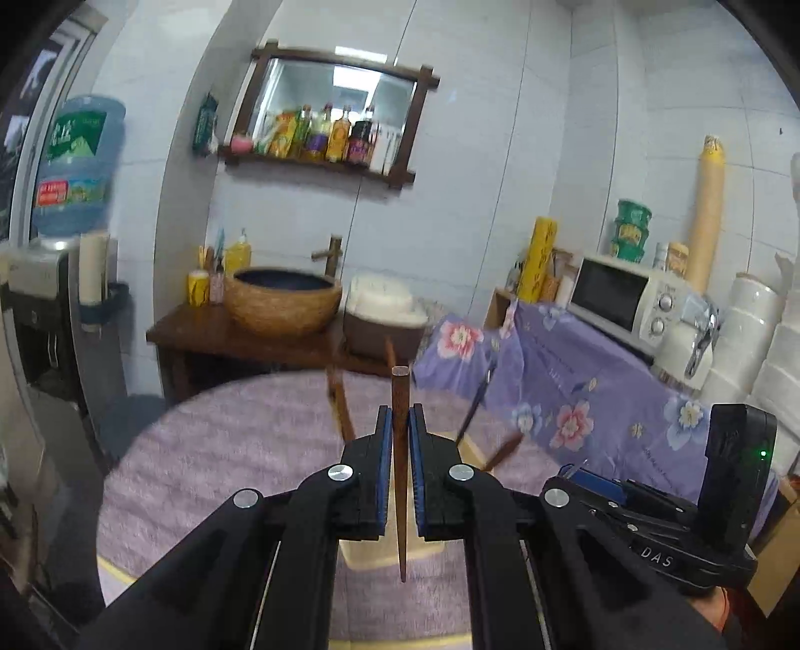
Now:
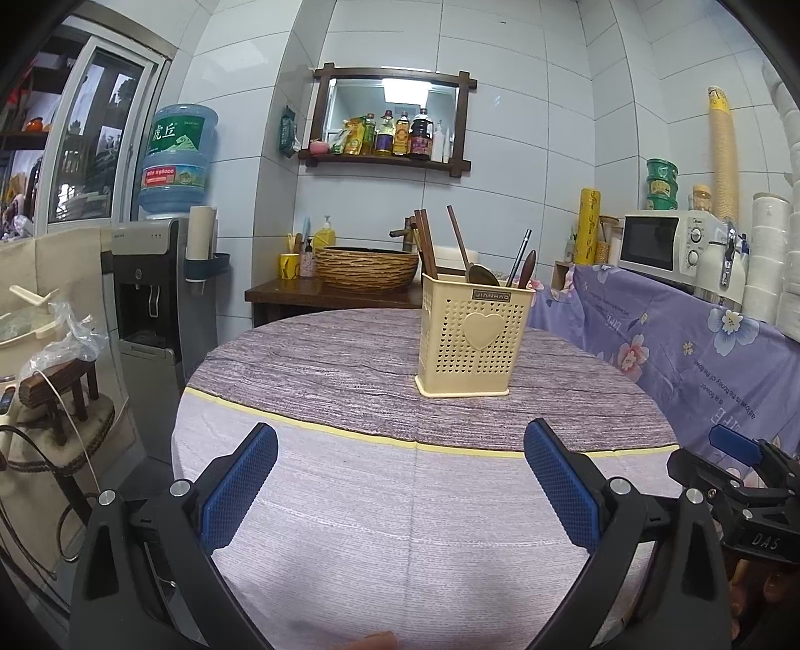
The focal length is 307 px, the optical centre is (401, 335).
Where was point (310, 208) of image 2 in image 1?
[226, 216]
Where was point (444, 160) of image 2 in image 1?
[384, 169]
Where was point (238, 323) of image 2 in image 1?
[144, 364]
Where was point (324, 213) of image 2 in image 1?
[240, 224]
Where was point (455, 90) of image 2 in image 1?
[412, 86]
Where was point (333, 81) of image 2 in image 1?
[274, 62]
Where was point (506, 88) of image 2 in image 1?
[471, 91]
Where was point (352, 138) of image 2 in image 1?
[281, 135]
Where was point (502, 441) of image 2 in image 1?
[437, 626]
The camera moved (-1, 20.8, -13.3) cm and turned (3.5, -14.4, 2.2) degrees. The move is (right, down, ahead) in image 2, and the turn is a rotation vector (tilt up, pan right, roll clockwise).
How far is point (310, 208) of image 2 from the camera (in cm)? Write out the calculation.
Match in image 1: (226, 216)
Lens distortion: too large to triangulate
Estimated depth ≈ 129.2 cm
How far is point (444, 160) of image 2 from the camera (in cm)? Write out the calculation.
Match in image 1: (384, 169)
Lens distortion: too large to triangulate
Estimated depth ≈ 116.4 cm
